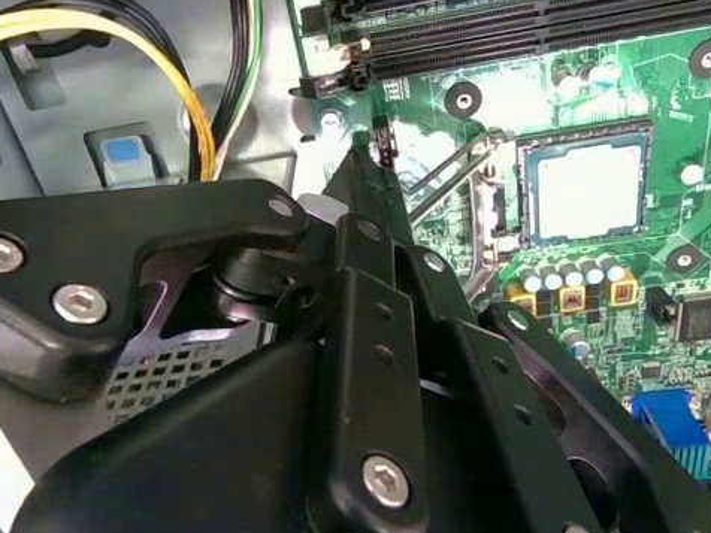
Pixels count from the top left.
What's the camera's distance to pixel [354, 430]? No need to be exact.
Answer: Maybe 7 cm.
Straight-line distance, pixel [427, 54] to pixel [126, 8]? No need to be exact.
Answer: I get 9 cm.
Pixel [489, 139]: how much farther than pixel [303, 429]? No need to be exact.
Answer: Pixel [489, 139] is farther by 12 cm.
What is the distance between the camera and pixel [427, 54]? No need to be exact.
Answer: 18 cm or so.
